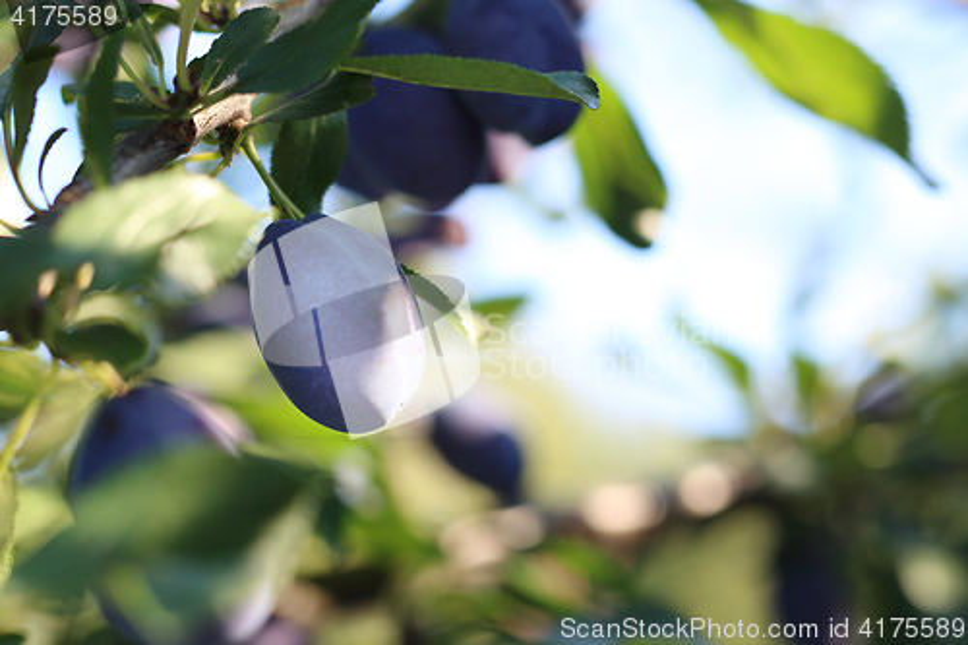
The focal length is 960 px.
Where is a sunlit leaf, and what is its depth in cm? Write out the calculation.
Pixel: (479, 76)
Opposite edges: (345, 61), (597, 90)
Size in pixels = sqrt((597 - 345)^2 + (90 - 61)^2) = 254 px
Real size: about 4.8 cm
Distance from the camera = focal length * real size / size in pixels = 960 * 4.8 / 254 = 18.1 cm
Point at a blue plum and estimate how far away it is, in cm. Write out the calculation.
Pixel: (335, 322)
Opposite edges: (289, 221), (382, 425)
Size in pixels = sqrt((382 - 289)^2 + (425 - 221)^2) = 224 px
Real size: about 4.2 cm
Distance from the camera = focal length * real size / size in pixels = 960 * 4.2 / 224 = 18.0 cm
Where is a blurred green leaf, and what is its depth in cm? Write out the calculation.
Pixel: (167, 516)
Opposite edges: (16, 574), (306, 469)
Size in pixels = sqrt((306 - 16)^2 + (574 - 469)^2) = 308 px
Real size: about 5.2 cm
Distance from the camera = focal length * real size / size in pixels = 960 * 5.2 / 308 = 16.2 cm
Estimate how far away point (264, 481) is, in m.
0.16
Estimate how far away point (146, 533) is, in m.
0.16
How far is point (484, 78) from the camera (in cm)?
18.0
